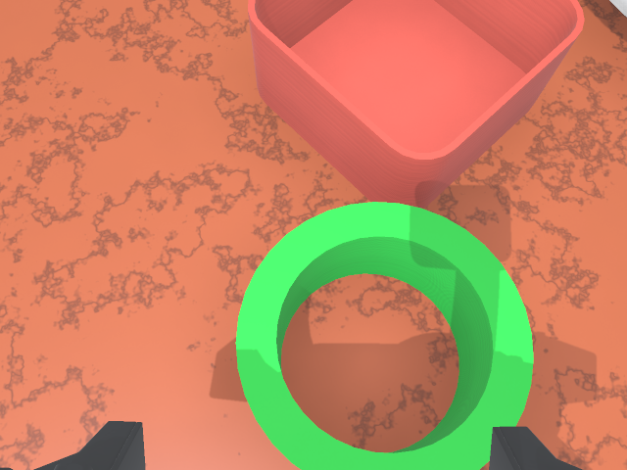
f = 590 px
(1) How far does the bin near [407, 81] sit from pixel [563, 226]?
A) 0.103 m
B) 0.923 m
C) 0.445 m
D) 0.215 m
Solution: A
(2) Checking: how far is the bin near [407, 81] from my camera right now?
A) 0.532 m
B) 1.676 m
C) 0.944 m
D) 0.299 m
Solution: D
(3) Looking at this photo, is pixel [60, 111] or pixel [390, 404] farther from where the picture was taken?
A) pixel [390, 404]
B) pixel [60, 111]
Solution: B
(4) Say which is nearer to the lens: pixel [208, 47] or pixel [347, 131].
A) pixel [208, 47]
B) pixel [347, 131]
Solution: B
(5) Compute the depth of pixel [563, 226] in camera coordinates.
A) 0.780 m
B) 0.464 m
C) 0.276 m
Solution: C
